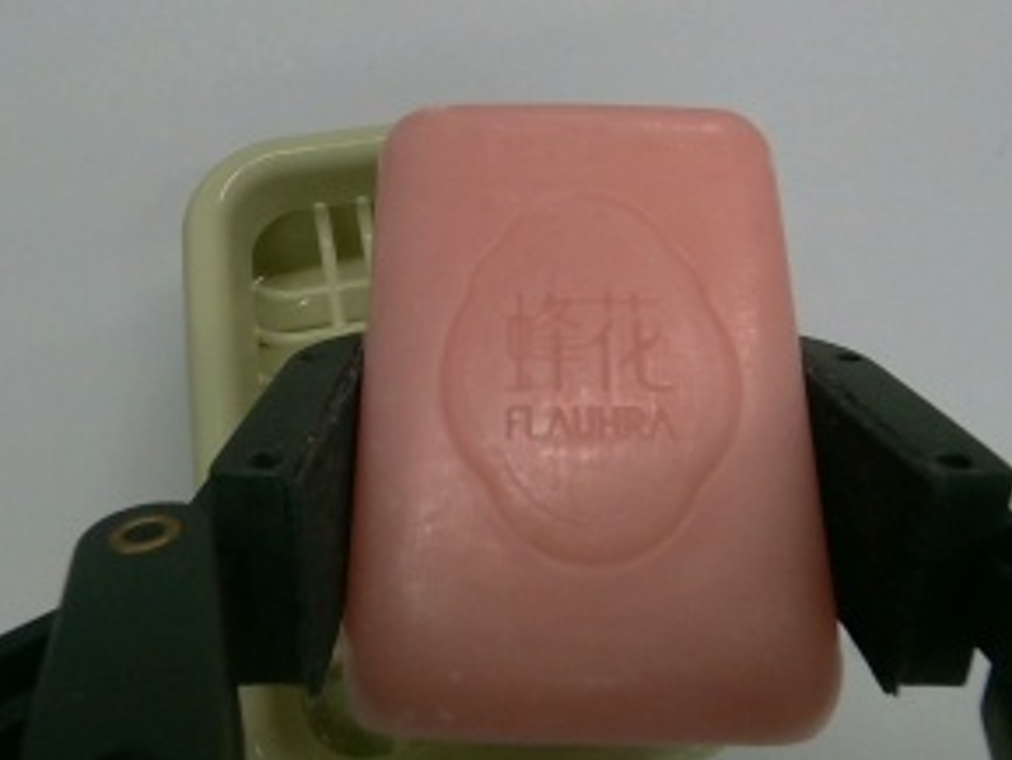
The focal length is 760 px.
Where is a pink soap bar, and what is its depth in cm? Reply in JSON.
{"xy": [590, 604], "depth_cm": 7.6}
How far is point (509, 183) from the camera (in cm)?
9.0
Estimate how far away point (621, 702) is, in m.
0.074
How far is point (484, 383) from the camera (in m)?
0.082
